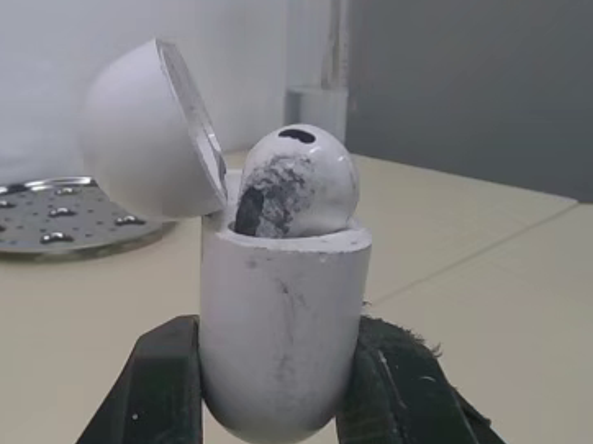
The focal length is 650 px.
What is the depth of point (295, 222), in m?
0.076
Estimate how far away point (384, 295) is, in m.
0.431
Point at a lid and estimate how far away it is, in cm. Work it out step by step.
Position in the image: (151, 149)
Opposite edges: (117, 59), (175, 218)
Apparent size = √((175 − 117)² + (218 − 59)²) = 169 px
Physical size ≈ 2.0 cm
Distance from the camera = focal length × physical size / apparent size = 650 × 2.0 / 169 = 7.7 cm
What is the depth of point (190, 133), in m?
0.072
